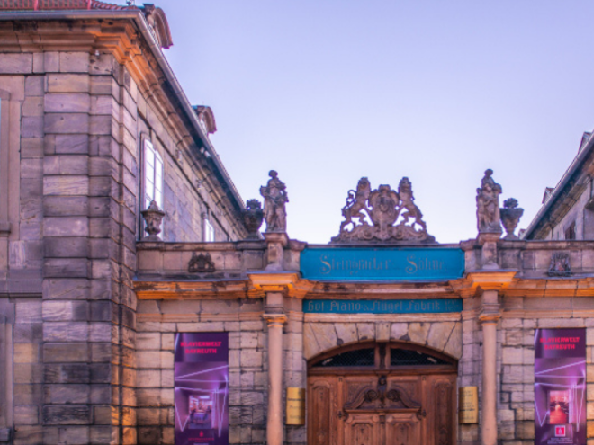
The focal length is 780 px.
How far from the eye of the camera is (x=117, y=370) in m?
12.7

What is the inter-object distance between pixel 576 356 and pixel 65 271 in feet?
28.8

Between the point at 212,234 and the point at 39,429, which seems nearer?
the point at 39,429

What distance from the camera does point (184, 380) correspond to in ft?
44.9

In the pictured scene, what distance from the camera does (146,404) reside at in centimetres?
1363

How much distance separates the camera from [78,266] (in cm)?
1248

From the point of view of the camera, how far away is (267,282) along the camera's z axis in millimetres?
13175

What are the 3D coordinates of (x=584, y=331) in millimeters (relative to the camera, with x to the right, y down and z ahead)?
(5117, 1938, 13509)

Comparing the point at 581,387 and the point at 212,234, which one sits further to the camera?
the point at 212,234

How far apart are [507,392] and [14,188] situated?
8.96 m

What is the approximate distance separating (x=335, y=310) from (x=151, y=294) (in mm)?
3250

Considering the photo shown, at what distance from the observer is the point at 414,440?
45.6ft

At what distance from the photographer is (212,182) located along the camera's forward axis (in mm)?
21778

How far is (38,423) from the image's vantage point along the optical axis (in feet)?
40.5

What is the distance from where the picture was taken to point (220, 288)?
537 inches

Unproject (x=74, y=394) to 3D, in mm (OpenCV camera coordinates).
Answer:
(-3443, 2671, 12276)

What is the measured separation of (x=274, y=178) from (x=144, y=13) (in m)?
3.75

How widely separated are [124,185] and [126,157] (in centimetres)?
49

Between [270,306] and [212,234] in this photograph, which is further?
[212,234]

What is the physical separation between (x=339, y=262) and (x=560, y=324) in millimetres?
4093

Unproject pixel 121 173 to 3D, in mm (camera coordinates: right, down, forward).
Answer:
(-2882, -813, 13138)
